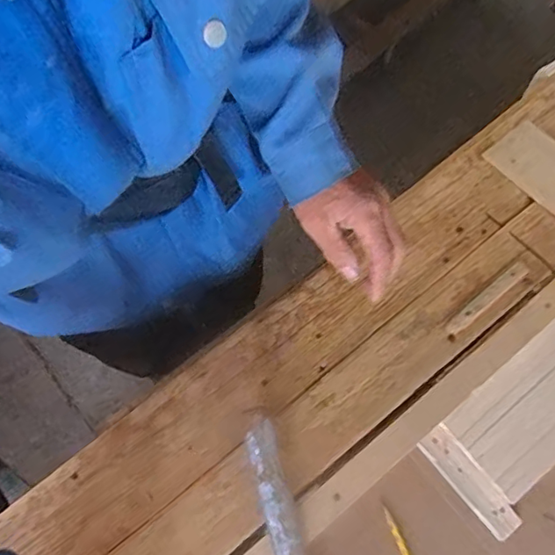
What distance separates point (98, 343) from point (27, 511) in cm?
36.7

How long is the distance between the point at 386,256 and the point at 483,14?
1389 millimetres

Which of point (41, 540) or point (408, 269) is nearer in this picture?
point (41, 540)

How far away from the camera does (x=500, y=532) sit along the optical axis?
0.545m

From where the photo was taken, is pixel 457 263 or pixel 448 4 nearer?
pixel 457 263

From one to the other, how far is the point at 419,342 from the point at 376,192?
0.639 feet

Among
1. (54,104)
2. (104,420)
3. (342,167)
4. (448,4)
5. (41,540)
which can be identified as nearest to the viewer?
(54,104)

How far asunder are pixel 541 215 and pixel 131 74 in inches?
20.06

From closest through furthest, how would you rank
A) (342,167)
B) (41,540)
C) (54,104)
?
1. (54,104)
2. (342,167)
3. (41,540)

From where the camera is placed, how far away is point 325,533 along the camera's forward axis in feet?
1.732

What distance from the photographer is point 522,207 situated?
0.629 m

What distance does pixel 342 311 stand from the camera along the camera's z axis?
23.11 inches

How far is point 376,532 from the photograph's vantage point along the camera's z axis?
53.8 centimetres

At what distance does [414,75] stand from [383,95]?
110 mm

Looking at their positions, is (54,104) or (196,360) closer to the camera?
(54,104)

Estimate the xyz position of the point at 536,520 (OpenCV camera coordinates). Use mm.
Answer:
(270, 253, 553)

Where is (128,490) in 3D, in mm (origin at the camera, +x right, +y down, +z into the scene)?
(-149, 214, 525)

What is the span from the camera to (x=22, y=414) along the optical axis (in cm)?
126.6

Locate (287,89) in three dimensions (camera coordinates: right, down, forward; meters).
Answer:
(0.008, -0.150, 0.433)

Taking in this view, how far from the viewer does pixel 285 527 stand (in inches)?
18.68

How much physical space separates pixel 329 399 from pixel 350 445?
0.166 ft

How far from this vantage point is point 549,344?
58.1 centimetres

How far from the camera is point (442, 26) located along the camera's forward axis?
1.614 metres
